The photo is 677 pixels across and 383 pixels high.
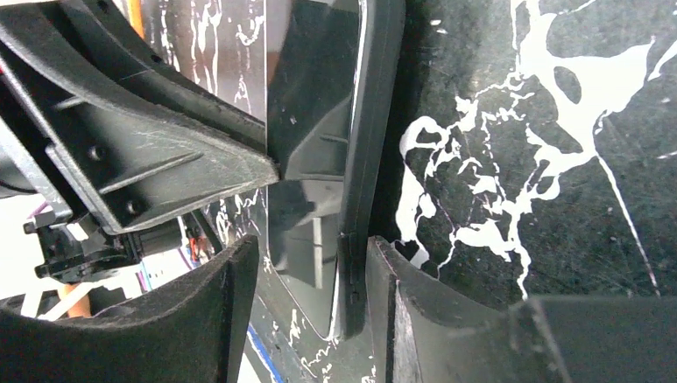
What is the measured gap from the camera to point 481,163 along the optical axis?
4.46 inches

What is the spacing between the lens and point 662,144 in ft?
0.256

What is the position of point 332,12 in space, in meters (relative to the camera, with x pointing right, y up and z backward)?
(-0.002, 0.061, -0.129)

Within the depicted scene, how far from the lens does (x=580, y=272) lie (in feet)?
0.319

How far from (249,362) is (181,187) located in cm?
29.3

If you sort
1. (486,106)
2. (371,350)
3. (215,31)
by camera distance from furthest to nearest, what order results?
1. (215,31)
2. (371,350)
3. (486,106)

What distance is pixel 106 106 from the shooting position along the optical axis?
152 millimetres

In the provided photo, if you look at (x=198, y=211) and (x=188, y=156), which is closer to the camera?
(x=188, y=156)

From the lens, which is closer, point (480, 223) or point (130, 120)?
point (480, 223)

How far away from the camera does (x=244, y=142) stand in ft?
0.616

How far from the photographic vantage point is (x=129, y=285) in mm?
1348

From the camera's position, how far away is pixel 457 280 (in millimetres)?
132

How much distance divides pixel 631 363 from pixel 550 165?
0.075m

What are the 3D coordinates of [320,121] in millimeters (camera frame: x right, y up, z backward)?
(-7, 27, -146)

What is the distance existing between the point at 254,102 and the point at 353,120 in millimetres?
119

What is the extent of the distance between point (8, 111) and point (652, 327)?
20.6 centimetres

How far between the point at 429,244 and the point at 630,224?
0.063m

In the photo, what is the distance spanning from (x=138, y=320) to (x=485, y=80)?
10.1 cm

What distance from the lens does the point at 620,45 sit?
0.080 metres

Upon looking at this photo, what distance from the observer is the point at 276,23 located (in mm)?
166

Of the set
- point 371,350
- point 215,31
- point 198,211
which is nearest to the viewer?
point 371,350

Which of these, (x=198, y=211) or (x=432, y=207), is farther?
(x=198, y=211)

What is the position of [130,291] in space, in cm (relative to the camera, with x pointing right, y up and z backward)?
(-75.8, -36.6, -135.2)
